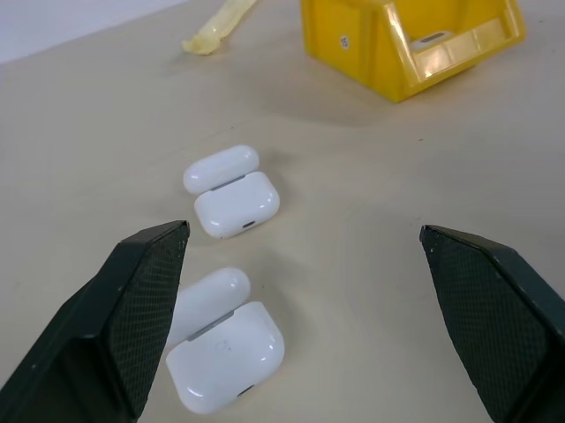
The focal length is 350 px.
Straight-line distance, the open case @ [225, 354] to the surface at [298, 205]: 10.6 centimetres.
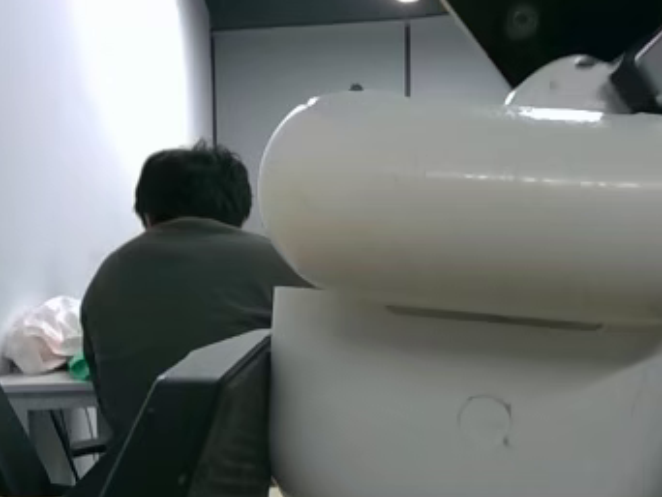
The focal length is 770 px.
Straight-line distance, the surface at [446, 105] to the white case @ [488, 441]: 3.8 centimetres.
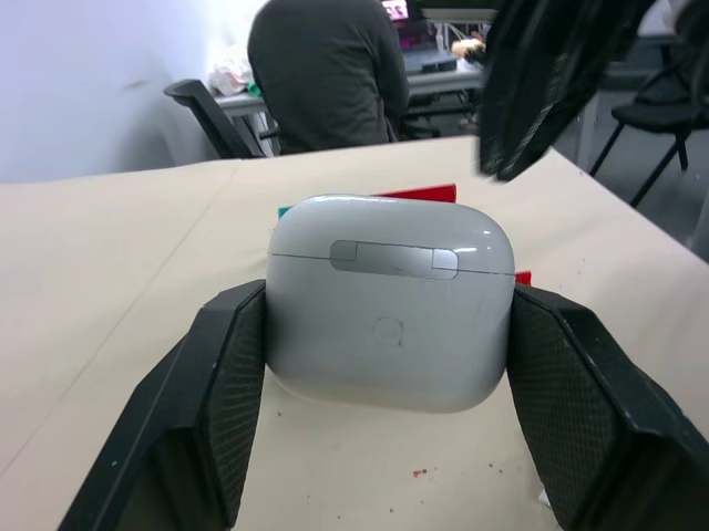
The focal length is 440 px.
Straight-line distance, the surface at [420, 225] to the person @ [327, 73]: 97.8 centimetres.
